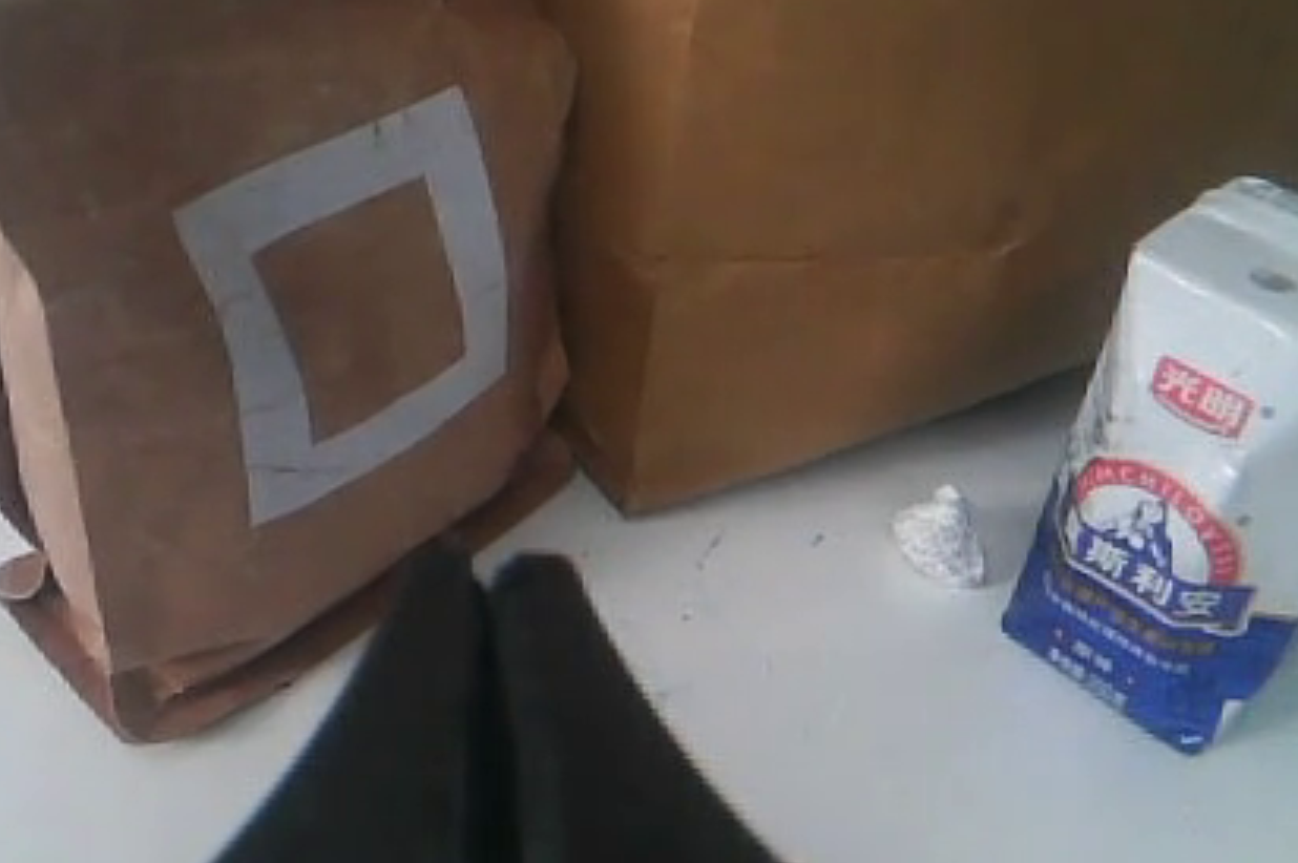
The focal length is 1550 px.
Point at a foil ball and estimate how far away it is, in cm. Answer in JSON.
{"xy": [934, 537], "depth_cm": 32.8}
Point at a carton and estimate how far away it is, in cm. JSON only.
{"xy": [1246, 467], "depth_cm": 26.6}
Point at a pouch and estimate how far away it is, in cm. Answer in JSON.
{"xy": [256, 193], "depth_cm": 25.2}
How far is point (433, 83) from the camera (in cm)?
27.6
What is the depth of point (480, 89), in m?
0.283
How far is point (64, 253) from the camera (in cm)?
22.9
